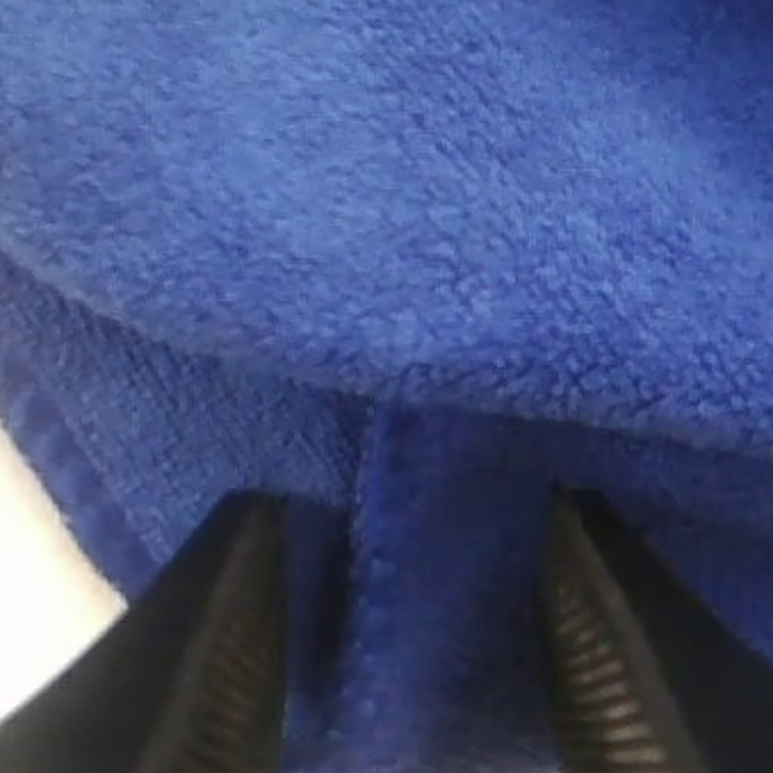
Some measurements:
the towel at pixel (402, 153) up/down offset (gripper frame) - Up 1.9 in
